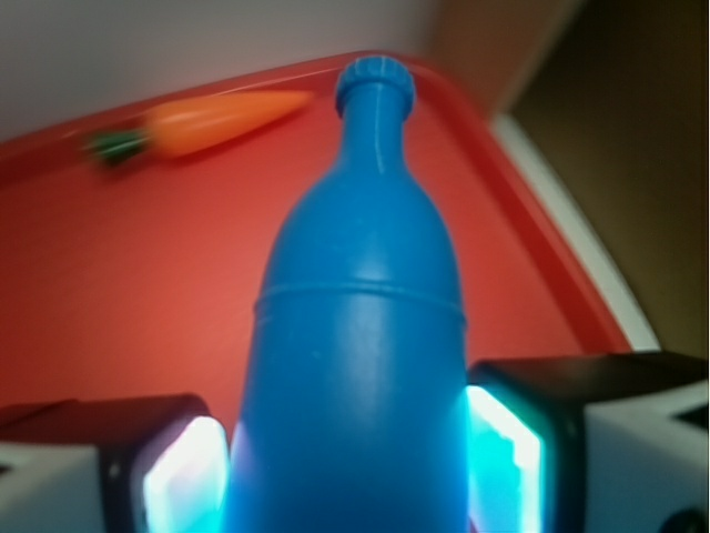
* **depth offset pixel (281, 136) relative to pixel (124, 368):** 5cm
* **depth offset pixel (506, 277) relative to pixel (145, 366):** 4cm
* **depth offset pixel (488, 304) relative to pixel (80, 378):** 3cm
* **camera range to pixel (503, 338):** 20cm
* **pixel (506, 277) / pixel (488, 304) distance:** 2cm
* **pixel (503, 338) / pixel (124, 368) distance:** 19cm
* **direct distance pixel (145, 366)–pixel (80, 378):** 3cm
